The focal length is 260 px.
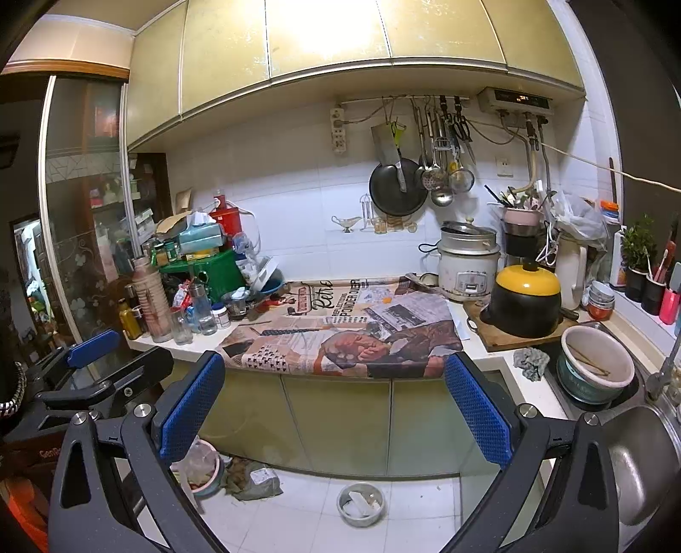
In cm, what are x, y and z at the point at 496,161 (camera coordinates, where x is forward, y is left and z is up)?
(86.8, -69.8, 51.2)

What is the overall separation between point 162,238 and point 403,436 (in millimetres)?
1276

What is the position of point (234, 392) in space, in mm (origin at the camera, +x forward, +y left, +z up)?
(832, 349, -400)

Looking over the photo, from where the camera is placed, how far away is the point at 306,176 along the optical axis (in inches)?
41.73

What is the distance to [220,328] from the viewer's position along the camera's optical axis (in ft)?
3.021

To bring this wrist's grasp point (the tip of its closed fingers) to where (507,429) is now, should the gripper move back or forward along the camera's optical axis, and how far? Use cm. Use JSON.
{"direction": "back", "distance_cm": 6.6}

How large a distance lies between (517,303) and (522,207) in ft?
1.403

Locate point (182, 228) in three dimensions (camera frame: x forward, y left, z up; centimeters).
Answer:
(100.8, 65.8, 23.3)

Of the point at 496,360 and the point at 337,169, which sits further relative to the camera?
the point at 337,169

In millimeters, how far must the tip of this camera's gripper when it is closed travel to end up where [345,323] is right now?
759

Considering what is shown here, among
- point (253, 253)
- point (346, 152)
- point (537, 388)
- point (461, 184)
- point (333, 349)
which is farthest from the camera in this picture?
point (253, 253)

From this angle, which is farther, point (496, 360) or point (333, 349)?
point (333, 349)

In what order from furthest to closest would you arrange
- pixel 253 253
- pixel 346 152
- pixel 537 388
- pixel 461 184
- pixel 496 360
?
pixel 253 253, pixel 346 152, pixel 461 184, pixel 496 360, pixel 537 388

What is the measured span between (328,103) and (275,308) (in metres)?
0.897

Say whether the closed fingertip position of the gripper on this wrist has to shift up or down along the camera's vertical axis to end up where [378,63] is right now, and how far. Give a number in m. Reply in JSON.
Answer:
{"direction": "up", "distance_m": 0.709}

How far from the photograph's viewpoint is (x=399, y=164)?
2.919 ft

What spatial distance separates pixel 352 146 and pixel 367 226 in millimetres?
349

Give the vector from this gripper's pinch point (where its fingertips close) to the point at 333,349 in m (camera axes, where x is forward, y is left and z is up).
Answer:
(0.610, -0.005, -0.160)

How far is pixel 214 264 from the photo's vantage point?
3.183 ft

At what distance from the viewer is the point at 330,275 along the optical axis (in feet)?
3.944

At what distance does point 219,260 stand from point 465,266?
941mm

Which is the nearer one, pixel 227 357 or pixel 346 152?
pixel 227 357

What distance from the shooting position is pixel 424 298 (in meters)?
0.978

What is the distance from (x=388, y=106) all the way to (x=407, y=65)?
0.271m

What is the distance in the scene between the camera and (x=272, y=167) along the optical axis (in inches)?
42.11

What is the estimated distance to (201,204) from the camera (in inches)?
46.69

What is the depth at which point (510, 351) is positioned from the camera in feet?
1.903
